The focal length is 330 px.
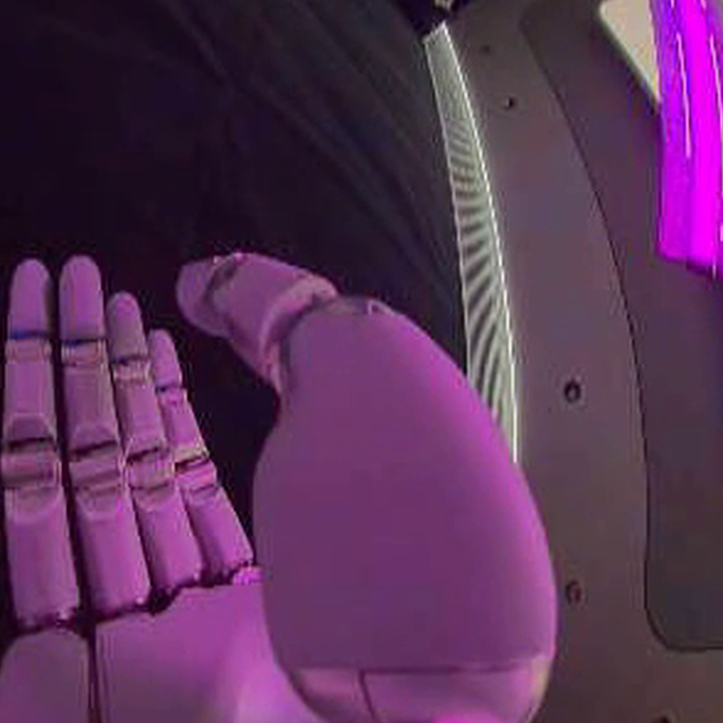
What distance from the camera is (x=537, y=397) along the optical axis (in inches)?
62.08

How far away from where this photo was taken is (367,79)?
50.23 inches

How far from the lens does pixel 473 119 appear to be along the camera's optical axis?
192.1 cm

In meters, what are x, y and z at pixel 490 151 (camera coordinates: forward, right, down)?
(1.842, 0.811, -0.978)

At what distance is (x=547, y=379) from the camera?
61.54 inches

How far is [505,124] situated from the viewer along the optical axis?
179.9 centimetres

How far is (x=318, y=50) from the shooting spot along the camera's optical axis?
1050 mm

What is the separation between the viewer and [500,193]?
179.1 centimetres

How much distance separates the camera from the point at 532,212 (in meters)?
1.680

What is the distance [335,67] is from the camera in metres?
1.110
